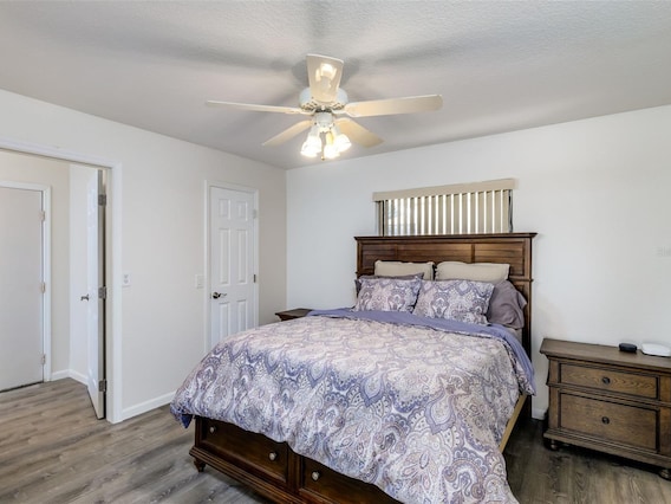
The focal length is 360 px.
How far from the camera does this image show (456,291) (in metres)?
2.89

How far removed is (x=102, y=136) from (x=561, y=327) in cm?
407

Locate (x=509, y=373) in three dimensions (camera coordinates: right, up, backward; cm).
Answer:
(104, -73, -223)

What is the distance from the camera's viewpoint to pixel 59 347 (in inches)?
157

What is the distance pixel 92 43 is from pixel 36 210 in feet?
9.48

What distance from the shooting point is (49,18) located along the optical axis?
5.32ft

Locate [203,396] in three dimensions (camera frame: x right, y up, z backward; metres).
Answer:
(-0.80, -0.87, -2.16)

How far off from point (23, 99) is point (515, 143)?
386cm

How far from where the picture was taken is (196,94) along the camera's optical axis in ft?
7.97

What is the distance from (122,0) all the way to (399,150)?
2841mm

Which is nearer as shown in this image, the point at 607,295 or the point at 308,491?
the point at 308,491

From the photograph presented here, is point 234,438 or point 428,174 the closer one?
point 234,438

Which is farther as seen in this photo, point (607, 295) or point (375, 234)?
point (375, 234)

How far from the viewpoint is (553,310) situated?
3.11 metres

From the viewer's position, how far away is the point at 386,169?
3975 mm

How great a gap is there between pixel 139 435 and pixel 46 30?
2.70 metres

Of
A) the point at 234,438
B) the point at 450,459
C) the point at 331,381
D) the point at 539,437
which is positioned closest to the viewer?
the point at 450,459

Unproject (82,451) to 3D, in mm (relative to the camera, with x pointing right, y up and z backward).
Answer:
(-1802, -1413, -2507)

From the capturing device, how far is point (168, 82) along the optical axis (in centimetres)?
226

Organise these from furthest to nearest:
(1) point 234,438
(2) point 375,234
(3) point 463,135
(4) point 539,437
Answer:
(2) point 375,234
(3) point 463,135
(4) point 539,437
(1) point 234,438

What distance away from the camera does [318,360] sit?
1.90m

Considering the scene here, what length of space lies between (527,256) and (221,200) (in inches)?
118

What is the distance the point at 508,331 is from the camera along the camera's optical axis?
8.63 ft
